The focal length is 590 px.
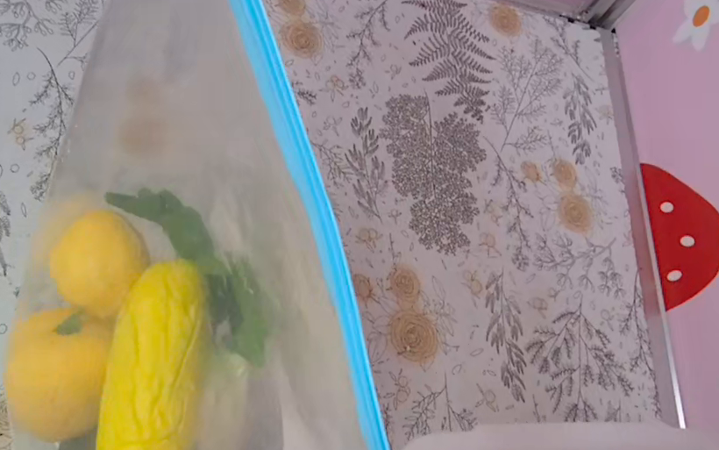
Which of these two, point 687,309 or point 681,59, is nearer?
point 687,309

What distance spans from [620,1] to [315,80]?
405mm

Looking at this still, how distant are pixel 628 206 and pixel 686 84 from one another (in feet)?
0.428

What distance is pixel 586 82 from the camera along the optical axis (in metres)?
0.684

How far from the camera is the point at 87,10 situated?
50.3 centimetres

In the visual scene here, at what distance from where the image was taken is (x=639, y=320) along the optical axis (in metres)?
0.572

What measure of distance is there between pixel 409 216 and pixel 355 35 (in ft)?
0.603

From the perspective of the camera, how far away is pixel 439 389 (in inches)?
18.53

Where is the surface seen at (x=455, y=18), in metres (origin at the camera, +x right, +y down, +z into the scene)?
(0.096, -0.198, 0.654)

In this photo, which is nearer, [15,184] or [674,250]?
[15,184]

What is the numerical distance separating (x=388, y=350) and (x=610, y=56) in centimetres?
45.1

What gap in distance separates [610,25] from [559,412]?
468 millimetres

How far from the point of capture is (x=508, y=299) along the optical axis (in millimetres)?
530

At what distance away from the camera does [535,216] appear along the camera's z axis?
0.581 meters

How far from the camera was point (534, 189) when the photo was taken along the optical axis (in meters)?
0.595

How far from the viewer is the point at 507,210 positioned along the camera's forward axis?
1.877 feet

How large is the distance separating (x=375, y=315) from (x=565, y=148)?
284 millimetres

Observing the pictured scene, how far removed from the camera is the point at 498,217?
0.565m

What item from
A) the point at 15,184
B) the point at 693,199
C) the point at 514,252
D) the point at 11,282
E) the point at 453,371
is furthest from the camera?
the point at 693,199

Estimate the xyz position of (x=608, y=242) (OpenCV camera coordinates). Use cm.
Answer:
(23.7, 1.9, 59.9)

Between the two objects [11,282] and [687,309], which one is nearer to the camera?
[11,282]

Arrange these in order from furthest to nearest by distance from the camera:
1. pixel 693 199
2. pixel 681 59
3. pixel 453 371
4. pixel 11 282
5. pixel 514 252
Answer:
pixel 681 59 > pixel 693 199 > pixel 514 252 > pixel 453 371 > pixel 11 282

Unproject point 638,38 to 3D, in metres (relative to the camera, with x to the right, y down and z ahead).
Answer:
(0.309, -0.192, 0.723)
